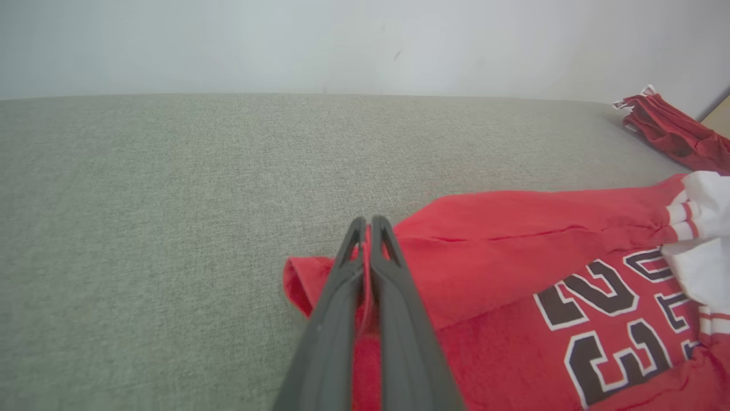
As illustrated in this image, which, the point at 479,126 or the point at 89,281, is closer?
the point at 89,281

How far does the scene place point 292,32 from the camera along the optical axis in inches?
15.93

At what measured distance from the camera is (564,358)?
15.3 cm

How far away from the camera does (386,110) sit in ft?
1.032

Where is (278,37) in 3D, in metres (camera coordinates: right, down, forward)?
(-0.131, -0.267, 0.402)

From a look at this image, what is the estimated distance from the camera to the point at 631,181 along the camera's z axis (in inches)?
11.88

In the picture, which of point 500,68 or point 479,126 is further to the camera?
point 500,68

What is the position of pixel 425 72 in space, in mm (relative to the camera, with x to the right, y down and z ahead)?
(109, -273, 517)

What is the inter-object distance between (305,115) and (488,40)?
0.436 meters

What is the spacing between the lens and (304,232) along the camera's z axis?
0.172 m

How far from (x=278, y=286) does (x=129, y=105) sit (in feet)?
0.778

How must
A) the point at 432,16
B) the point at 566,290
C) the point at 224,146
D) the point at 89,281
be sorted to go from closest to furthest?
the point at 89,281, the point at 566,290, the point at 224,146, the point at 432,16

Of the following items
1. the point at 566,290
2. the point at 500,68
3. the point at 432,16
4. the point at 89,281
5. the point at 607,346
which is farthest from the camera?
the point at 500,68

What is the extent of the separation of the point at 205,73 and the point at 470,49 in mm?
457

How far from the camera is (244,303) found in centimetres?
13.9

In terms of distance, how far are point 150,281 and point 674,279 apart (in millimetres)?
362

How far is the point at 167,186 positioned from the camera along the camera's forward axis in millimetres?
178

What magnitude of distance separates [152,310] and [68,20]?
42.9 cm

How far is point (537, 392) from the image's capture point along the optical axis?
14.0cm

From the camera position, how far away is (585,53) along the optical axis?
593mm

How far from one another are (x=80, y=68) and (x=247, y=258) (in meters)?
0.434

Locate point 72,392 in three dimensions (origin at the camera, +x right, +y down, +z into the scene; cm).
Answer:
(-12.1, 7.1, 10.5)

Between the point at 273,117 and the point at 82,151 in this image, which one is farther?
the point at 273,117
